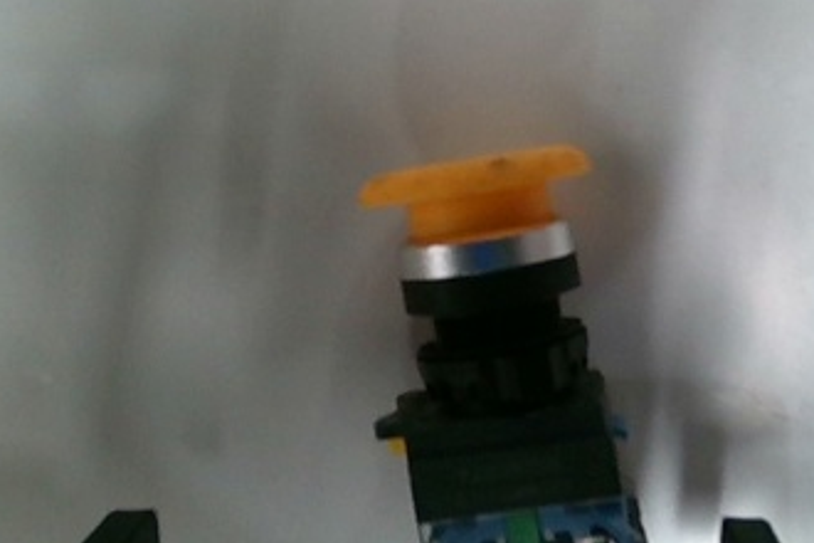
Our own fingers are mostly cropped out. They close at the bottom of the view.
(1) What move in the plane perpendicular to the gripper's axis makes the tool tip face the button located at x=494, y=366 head-on in metres? Count left and down as positive.
Solution: (-0.008, -0.035)
